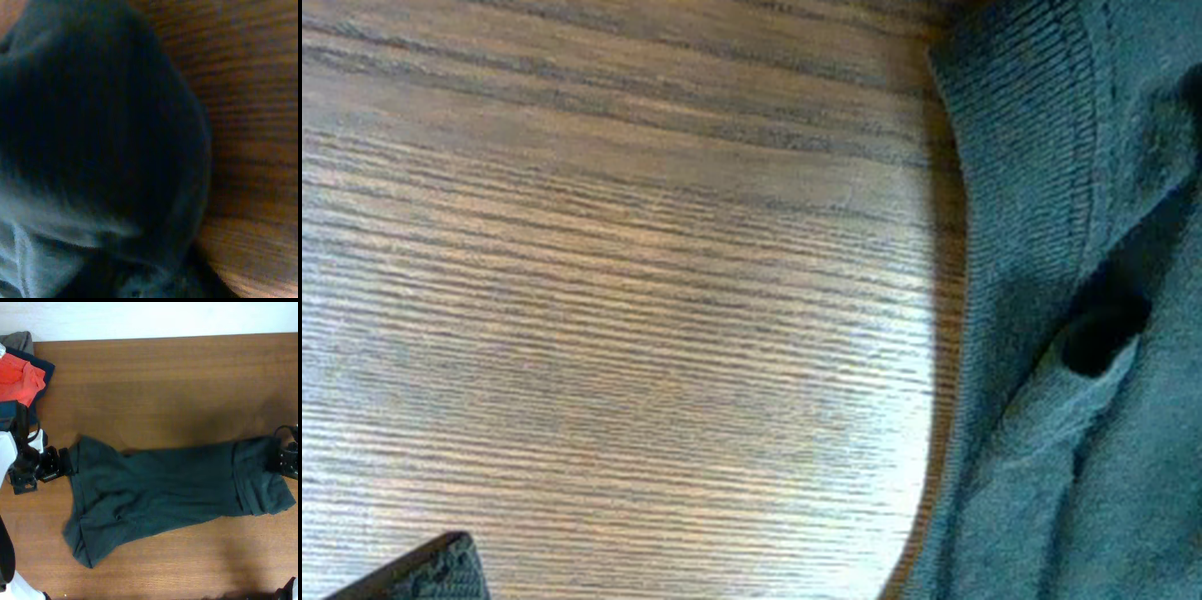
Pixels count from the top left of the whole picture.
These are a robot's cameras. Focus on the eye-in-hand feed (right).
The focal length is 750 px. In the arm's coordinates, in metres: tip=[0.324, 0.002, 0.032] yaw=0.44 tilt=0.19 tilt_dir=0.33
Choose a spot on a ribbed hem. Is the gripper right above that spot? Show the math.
Ribbed hem: pixel (1035, 191)
Going straight down, the gripper lands at: (802, 382)
Error right in the image ≈ 0.038 m
Error up in the image ≈ 0.036 m
Image right, in the arm's axes = (cos(yaw), sin(yaw)) = (cos(0.44), sin(0.44)) = (0.905, 0.426)
Image up, in the arm's axes = (-sin(yaw), cos(yaw)) = (-0.426, 0.905)
Move = error right · image right + error up · image up = 0.038 · (0.905, 0.426) + 0.036 · (-0.426, 0.905) = (0.019, 0.049) m
Goal = tip + move = (0.324, 0.002) + (0.019, 0.049) = (0.343, 0.051) m
Distance to move = √(0.019² + 0.049²) = 0.053 m
Lined up (within 0.02 m)? 0.053 ≥ 0.02, so no
